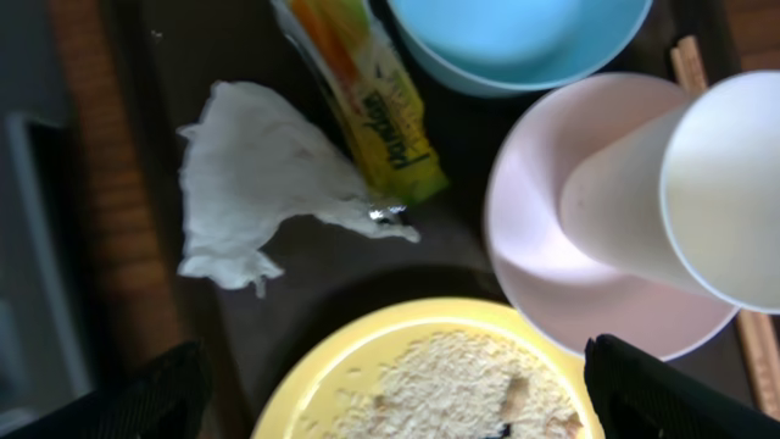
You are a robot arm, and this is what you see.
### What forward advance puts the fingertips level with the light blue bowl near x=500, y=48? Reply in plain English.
The approach depth from the fingertips to the light blue bowl is about 15.4 cm.

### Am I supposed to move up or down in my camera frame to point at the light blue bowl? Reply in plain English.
To point right at the light blue bowl, the image-frame shift for the gripper is up.

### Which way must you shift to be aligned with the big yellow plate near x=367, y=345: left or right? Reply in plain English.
With the gripper as reference, the big yellow plate sits to the left.

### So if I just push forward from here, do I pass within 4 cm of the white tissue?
no

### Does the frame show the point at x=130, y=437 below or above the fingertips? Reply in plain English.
In the frame, the point at x=130, y=437 is below the fingertips.

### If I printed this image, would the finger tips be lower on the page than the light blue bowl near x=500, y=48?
Yes.

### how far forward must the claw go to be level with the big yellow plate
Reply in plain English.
Looking down the gripper's axis, the fingertips are behind the big yellow plate by 7.7 cm.

